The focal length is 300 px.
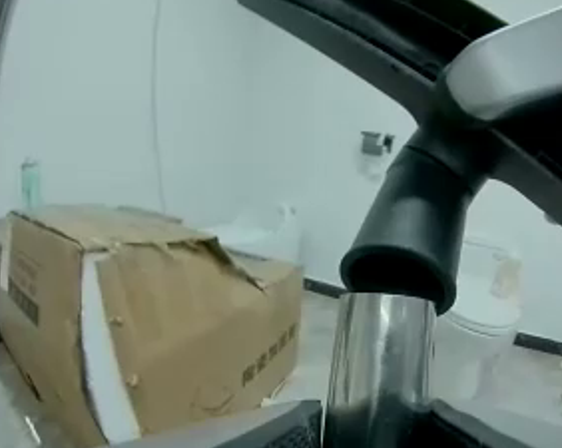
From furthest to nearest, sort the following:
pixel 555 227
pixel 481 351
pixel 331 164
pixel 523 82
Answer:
pixel 331 164 > pixel 555 227 > pixel 481 351 > pixel 523 82

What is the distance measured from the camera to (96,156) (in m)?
1.46

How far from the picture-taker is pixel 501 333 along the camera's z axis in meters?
0.77

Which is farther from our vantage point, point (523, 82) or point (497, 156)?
point (497, 156)

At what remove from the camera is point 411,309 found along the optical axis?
0.261 ft

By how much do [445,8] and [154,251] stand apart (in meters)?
0.59

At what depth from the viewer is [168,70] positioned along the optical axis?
1.68 m

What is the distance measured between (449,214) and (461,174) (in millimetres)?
20

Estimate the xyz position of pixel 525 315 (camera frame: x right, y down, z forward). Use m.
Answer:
(1.369, 0.518, 1.289)

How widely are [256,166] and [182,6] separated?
109.7 cm

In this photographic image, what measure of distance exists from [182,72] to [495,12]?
1828 mm

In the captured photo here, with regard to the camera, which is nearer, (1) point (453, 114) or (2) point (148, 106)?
(1) point (453, 114)

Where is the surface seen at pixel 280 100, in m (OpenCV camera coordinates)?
(-0.031, -0.830, 2.012)

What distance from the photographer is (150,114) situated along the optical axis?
165.7 centimetres

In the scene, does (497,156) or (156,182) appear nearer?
(497,156)

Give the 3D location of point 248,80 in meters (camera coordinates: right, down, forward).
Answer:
(-0.268, -1.029, 2.153)

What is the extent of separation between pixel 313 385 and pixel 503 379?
945 mm

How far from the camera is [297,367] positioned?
1205mm

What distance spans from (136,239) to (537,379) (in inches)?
69.41

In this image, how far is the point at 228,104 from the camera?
207.4 cm

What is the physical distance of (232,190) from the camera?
2.24 metres

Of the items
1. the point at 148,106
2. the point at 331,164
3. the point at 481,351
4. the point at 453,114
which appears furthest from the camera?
the point at 331,164

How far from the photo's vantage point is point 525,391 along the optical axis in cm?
96.7
